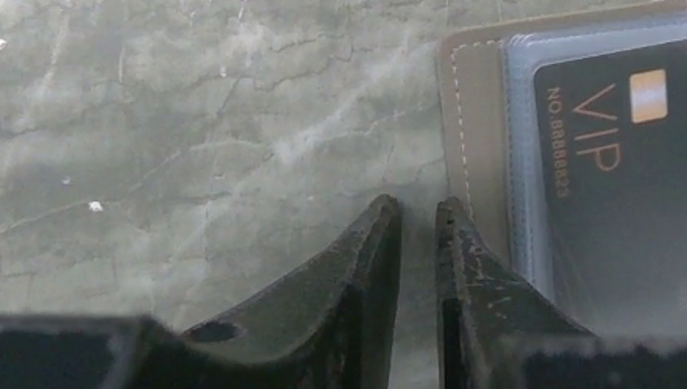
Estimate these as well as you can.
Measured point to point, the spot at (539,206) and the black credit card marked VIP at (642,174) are 25 mm apart.
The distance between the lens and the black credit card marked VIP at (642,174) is 146 mm.
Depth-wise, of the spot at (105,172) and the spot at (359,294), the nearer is the spot at (359,294).
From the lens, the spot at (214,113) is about 143 mm away.
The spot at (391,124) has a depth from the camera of 148 mm.
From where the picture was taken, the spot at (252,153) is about 147 mm away.
